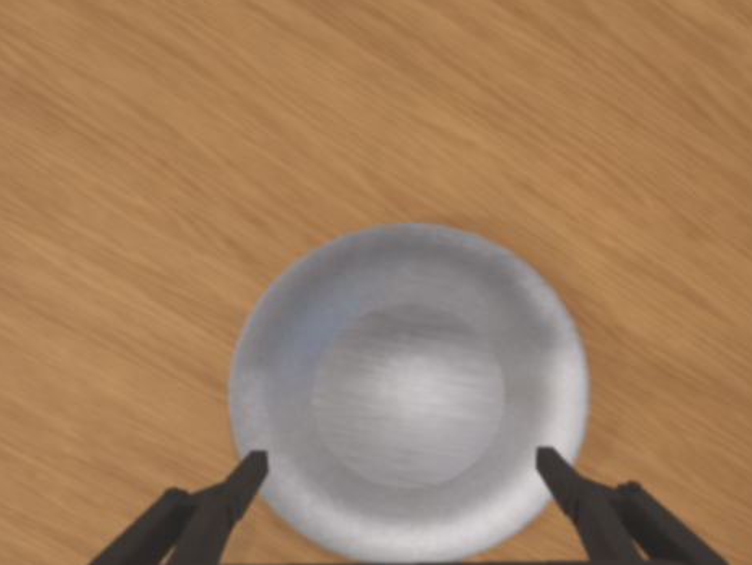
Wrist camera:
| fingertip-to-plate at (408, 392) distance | 8.1 cm |
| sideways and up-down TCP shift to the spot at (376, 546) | 1.5 cm left, 9.5 cm down |
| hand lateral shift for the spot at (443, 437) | 2.7 cm right |
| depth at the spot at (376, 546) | 25.3 cm |
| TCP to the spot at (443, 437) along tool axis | 8.1 cm |
